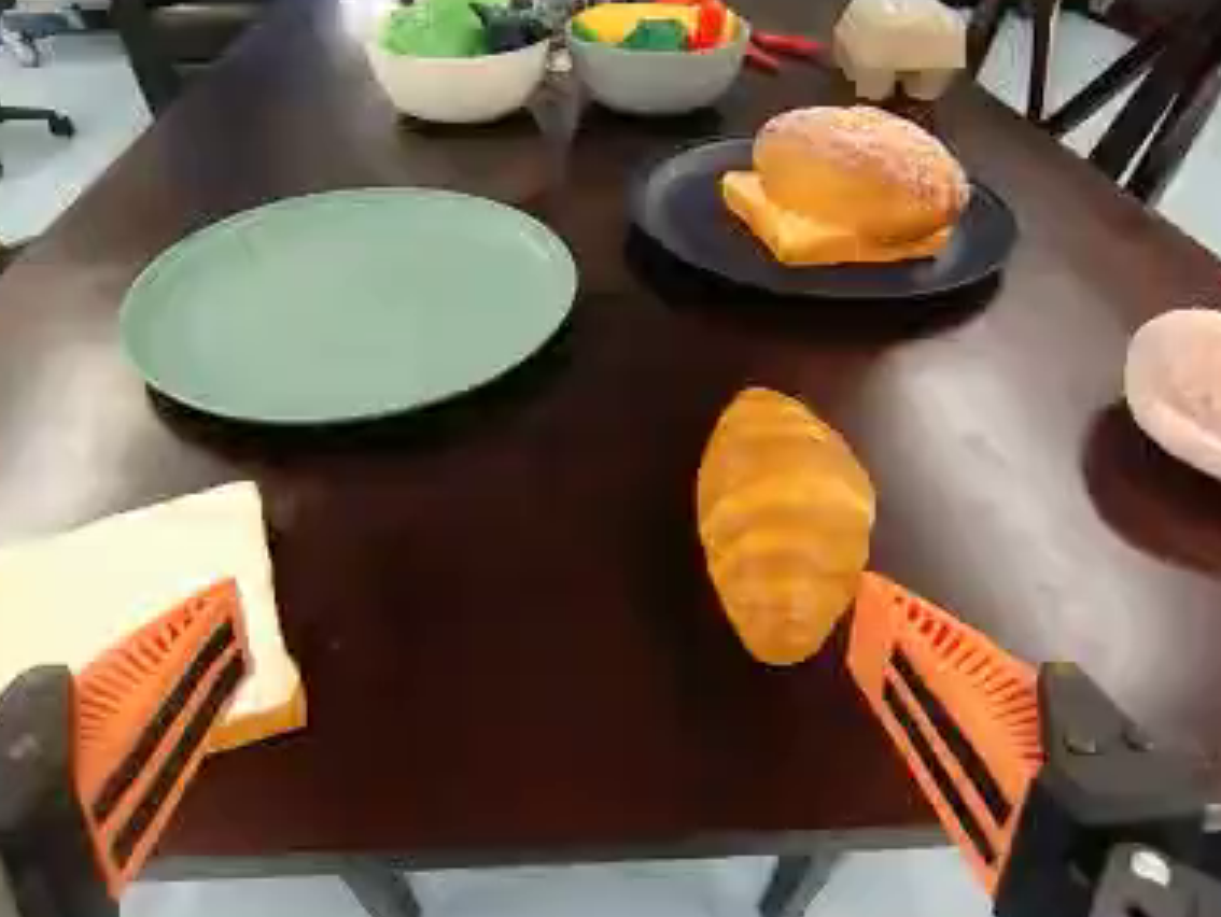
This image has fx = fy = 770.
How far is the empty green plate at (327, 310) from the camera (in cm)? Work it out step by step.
Physical size ≈ 24.5 cm
Edge pixels: (120, 332), (576, 284)
Size in pixels = √((576 - 120)² + (332 - 284)²) = 459 px
Depth = focal length × physical size / size in pixels = 770 × 24.5 / 459 = 41.1 cm
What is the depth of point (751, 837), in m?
0.23
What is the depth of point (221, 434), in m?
0.36
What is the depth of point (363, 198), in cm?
52.5
